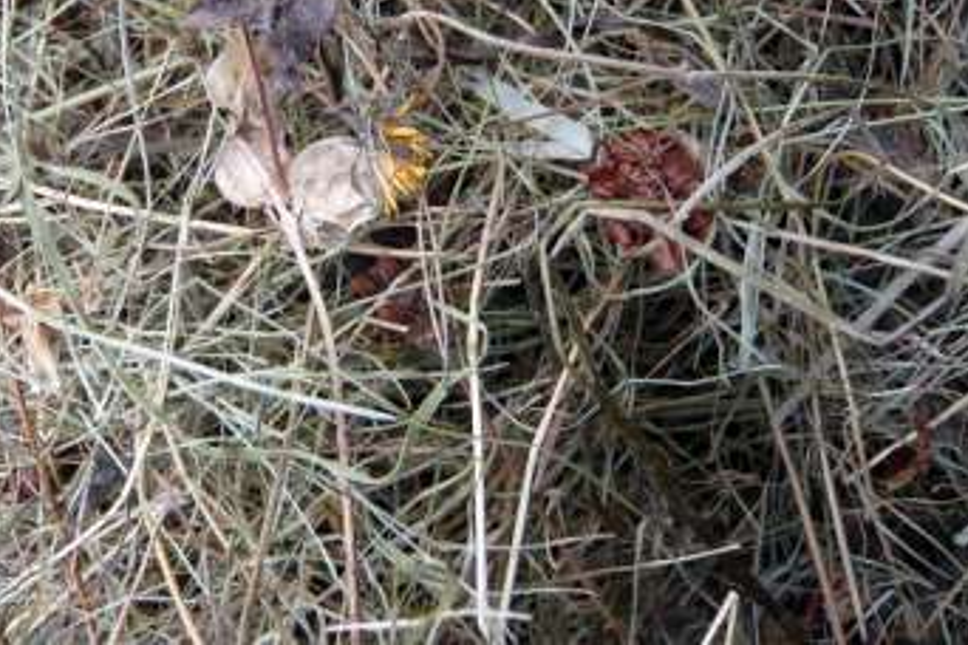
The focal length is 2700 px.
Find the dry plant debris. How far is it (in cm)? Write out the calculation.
Pixel: (649, 188)
Edges: (635, 131), (672, 272)
Size in pixels = √((672 - 635)² + (272 - 131)²) = 146 px
Physical size ≈ 3.9 cm
Distance = focal length × physical size / size in pixels = 2700 × 3.9 / 146 = 72.1 cm
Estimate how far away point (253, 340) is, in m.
0.718
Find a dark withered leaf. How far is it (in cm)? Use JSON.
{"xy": [298, 32], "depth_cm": 70.5}
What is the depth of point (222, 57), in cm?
71.4
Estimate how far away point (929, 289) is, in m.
0.720
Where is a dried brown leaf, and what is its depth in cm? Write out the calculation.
Pixel: (335, 188)
Edges: (326, 241), (341, 137)
Size in pixels = √((341 - 326)² + (241 - 137)²) = 105 px
Physical size ≈ 2.8 cm
Distance = focal length × physical size / size in pixels = 2700 × 2.8 / 105 = 72.0 cm
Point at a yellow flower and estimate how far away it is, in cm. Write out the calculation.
Pixel: (403, 162)
Edges: (394, 213), (403, 111)
Size in pixels = √((403 - 394)² + (213 - 111)²) = 102 px
Physical size ≈ 2.7 cm
Distance = focal length × physical size / size in pixels = 2700 × 2.7 / 102 = 71.5 cm
